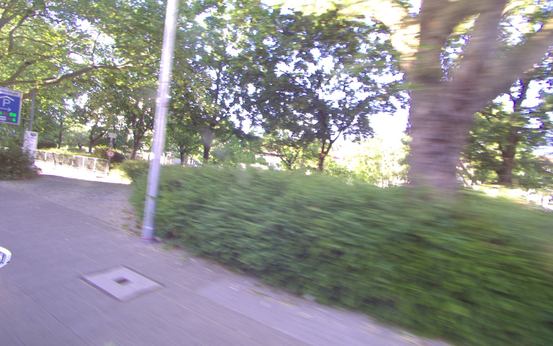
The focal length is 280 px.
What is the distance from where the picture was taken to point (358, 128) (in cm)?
2061

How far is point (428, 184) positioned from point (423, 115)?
32.8 inches

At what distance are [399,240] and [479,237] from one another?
2.39 ft

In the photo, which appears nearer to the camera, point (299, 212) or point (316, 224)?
point (316, 224)

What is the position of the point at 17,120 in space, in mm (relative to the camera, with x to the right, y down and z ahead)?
(-12644, -2836, 13792)

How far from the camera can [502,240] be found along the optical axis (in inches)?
106

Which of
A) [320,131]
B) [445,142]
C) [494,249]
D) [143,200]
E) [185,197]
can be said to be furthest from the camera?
[320,131]

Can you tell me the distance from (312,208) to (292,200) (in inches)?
14.6

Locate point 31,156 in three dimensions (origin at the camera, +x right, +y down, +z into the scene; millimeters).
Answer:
(-11708, -1119, 13528)

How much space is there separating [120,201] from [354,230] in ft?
28.1

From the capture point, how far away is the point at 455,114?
3.25 m

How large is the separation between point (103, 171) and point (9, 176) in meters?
8.71

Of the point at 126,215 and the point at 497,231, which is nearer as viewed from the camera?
the point at 497,231

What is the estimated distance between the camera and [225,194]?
211 inches

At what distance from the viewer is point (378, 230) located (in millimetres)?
3295

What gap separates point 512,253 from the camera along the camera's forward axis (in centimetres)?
263

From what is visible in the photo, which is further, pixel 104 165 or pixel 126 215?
pixel 104 165

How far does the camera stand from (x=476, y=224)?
2.93 meters

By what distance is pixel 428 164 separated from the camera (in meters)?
3.53

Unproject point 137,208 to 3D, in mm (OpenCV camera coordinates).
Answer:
(-3359, 633, 6800)

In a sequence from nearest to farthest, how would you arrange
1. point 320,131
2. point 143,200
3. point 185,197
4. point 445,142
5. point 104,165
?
point 445,142 < point 185,197 < point 143,200 < point 320,131 < point 104,165

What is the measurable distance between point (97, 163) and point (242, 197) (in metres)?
19.7

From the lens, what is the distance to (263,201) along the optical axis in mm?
4323
